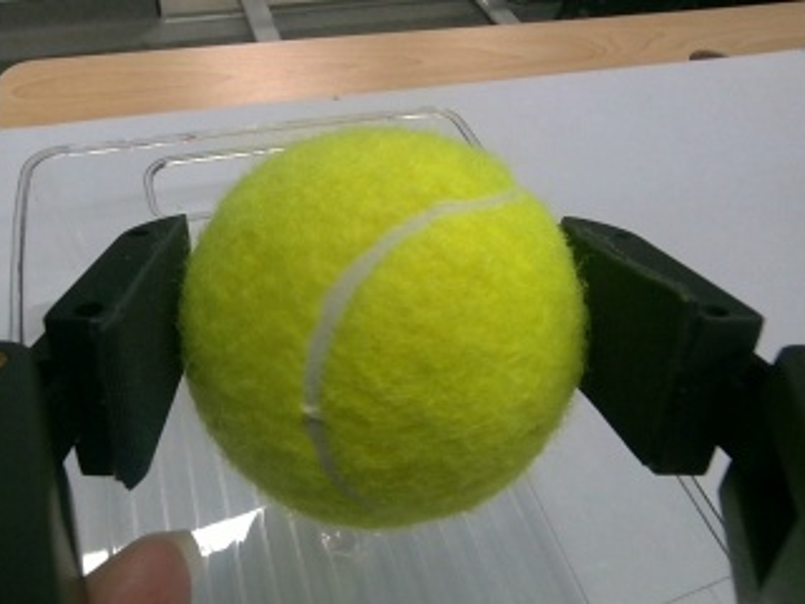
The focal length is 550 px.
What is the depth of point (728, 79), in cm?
40.4
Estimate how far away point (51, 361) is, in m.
0.077
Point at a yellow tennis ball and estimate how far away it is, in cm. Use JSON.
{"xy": [381, 325], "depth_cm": 7.5}
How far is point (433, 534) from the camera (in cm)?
19.4
